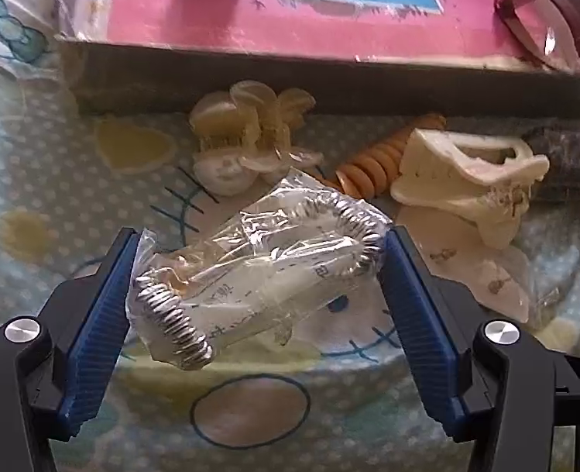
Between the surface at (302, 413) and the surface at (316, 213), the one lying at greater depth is the surface at (302, 413).
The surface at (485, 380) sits 7.6cm from the camera.
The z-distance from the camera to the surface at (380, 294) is 17.3cm.
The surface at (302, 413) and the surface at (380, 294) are 5.2cm apart.
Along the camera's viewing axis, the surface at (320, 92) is 18.1cm out.
